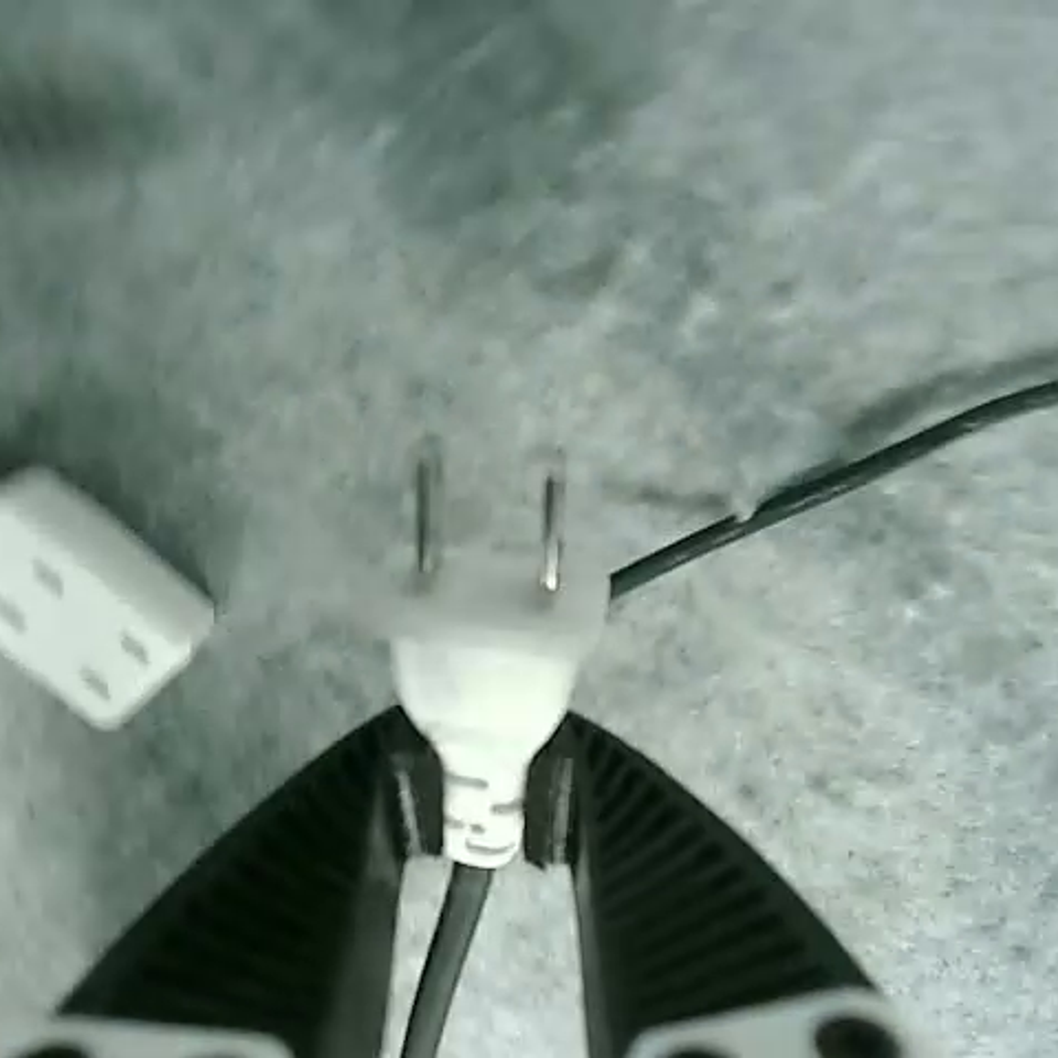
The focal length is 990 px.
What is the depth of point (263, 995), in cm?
8.1
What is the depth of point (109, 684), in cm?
21.1
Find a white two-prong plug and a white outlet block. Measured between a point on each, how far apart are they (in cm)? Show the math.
White two-prong plug: pixel (488, 660), depth: about 10.5 cm
White outlet block: pixel (62, 594), depth: about 19.9 cm
Offset in the image plane: about 9.1 cm
Depth offset = 19.9 - 10.5 = 9.4 cm
Total distance = sqrt(offset in the image plane^2 + depth offset^2) = sqrt(9.1^2 + 9.4^2) = 13.1 cm
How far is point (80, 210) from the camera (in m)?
0.190
